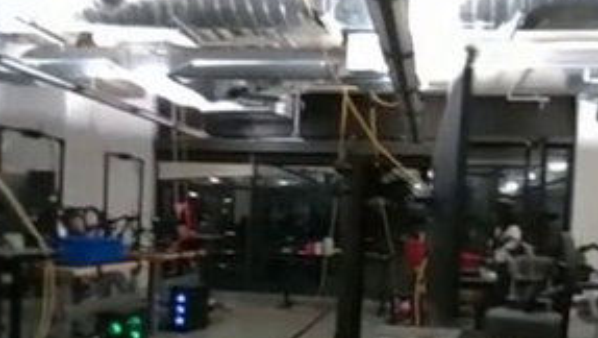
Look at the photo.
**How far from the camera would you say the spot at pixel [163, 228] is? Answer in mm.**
roughly 5997 millimetres

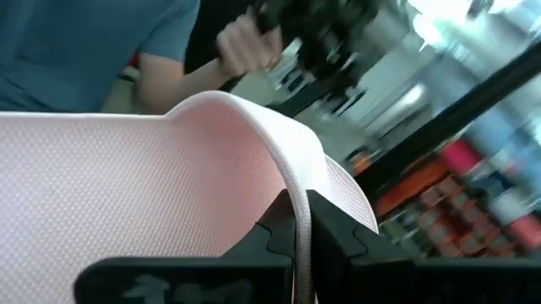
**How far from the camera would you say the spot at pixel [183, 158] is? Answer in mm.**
roughly 137 millimetres

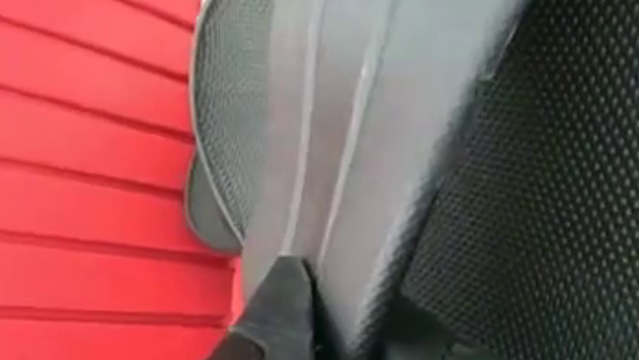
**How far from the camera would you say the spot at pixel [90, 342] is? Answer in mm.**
roughly 260 millimetres

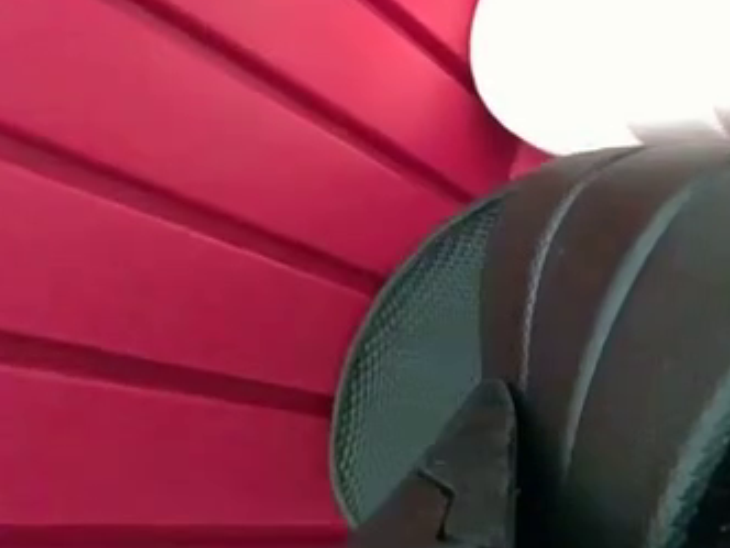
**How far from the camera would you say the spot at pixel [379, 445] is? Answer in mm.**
roughly 149 millimetres

